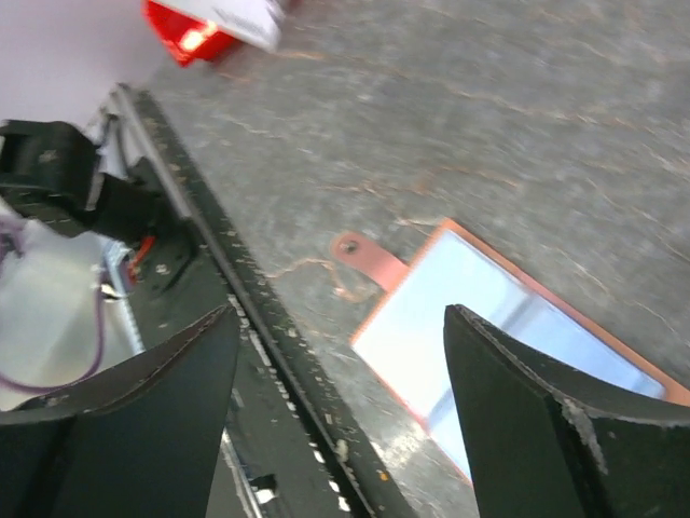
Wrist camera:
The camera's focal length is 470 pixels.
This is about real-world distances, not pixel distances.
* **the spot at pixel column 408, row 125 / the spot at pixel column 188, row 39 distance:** 313 millimetres
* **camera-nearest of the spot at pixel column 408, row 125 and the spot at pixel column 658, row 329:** the spot at pixel column 658, row 329
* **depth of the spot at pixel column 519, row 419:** 84 millimetres
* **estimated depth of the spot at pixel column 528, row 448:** 80 millimetres
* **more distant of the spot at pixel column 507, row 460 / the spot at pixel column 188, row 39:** the spot at pixel column 188, row 39
